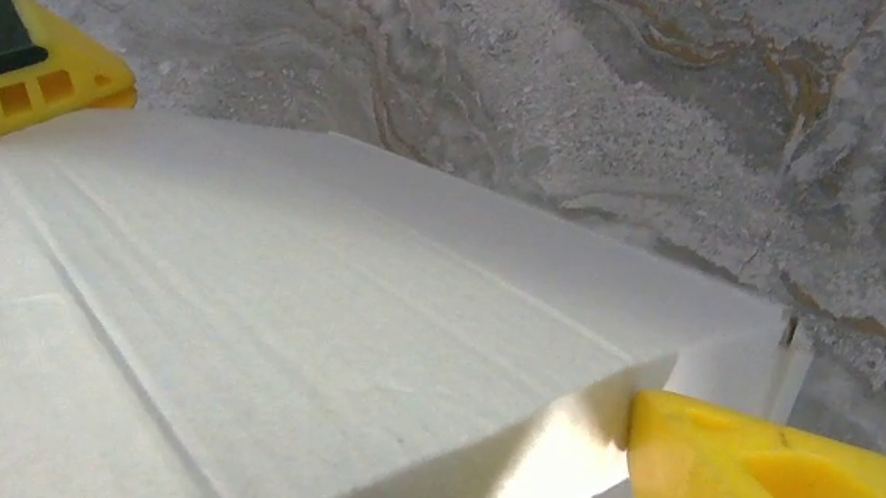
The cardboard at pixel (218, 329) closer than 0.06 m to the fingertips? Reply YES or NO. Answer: YES
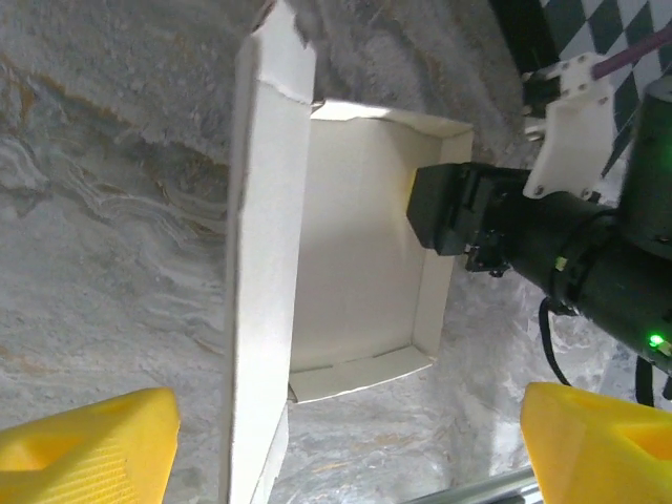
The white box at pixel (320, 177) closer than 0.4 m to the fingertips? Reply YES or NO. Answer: YES
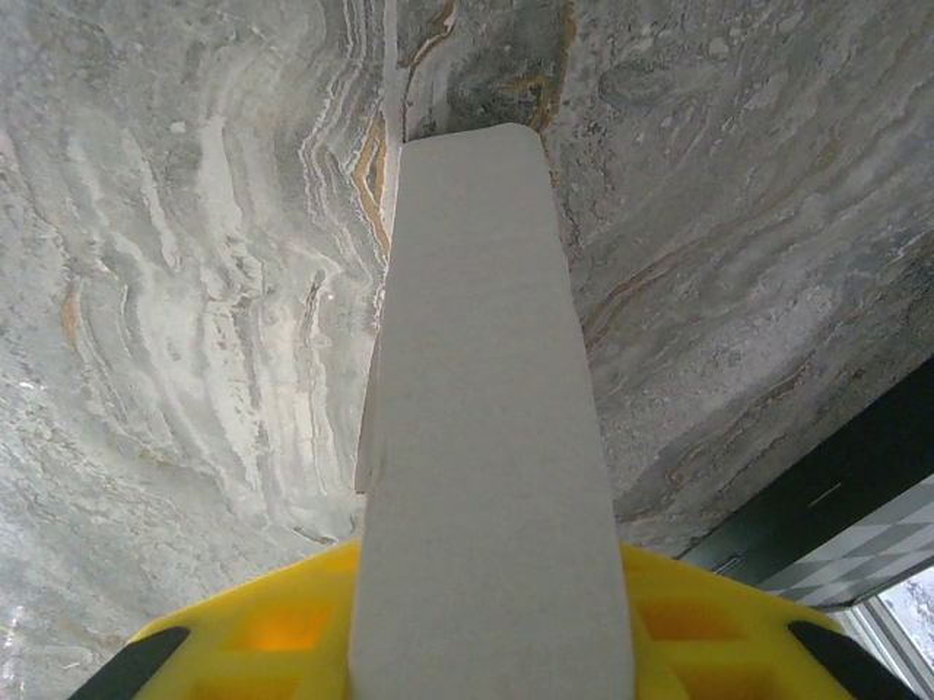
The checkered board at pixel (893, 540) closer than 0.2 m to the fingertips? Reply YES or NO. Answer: NO
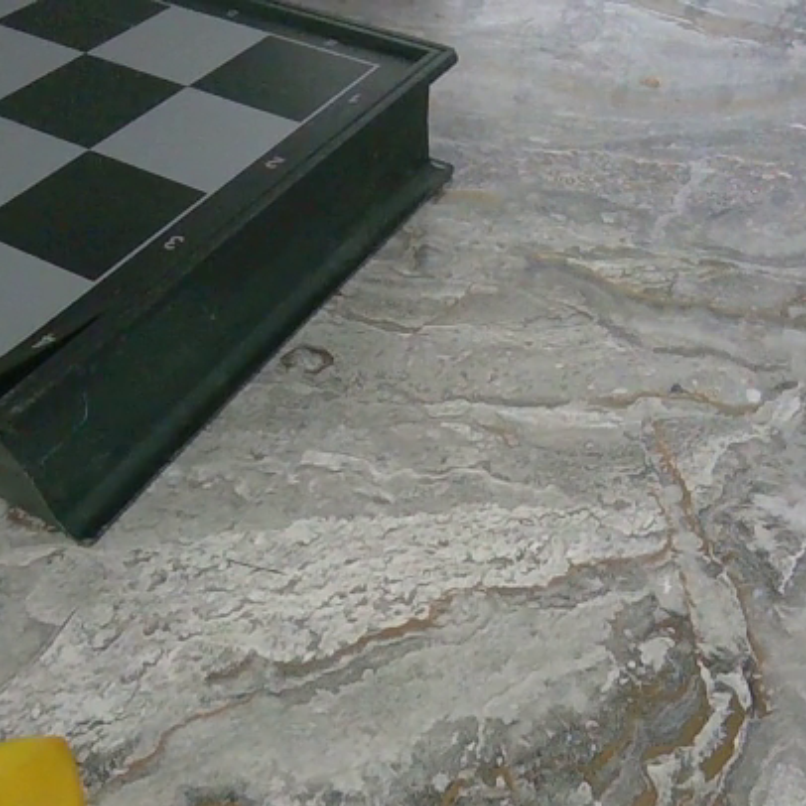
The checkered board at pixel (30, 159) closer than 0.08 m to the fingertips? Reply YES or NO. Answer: NO
